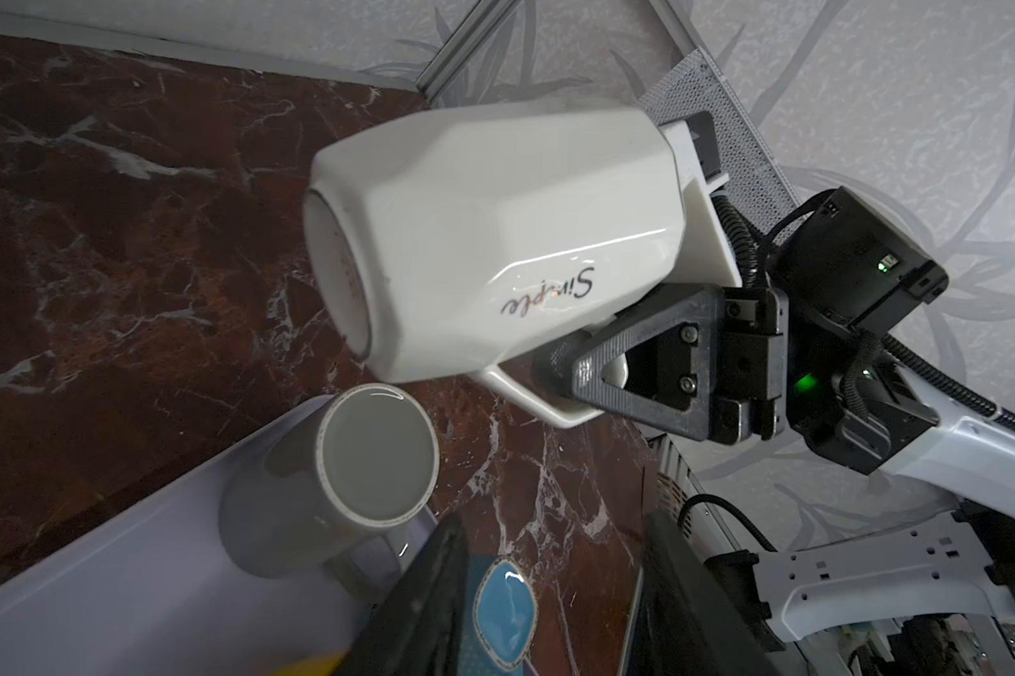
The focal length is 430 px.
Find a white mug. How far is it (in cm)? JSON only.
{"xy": [492, 223], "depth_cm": 11.1}
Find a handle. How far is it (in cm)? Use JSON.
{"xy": [565, 418], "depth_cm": 16.8}
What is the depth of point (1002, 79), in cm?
51.8
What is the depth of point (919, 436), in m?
0.269
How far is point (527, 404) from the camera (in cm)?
15.6
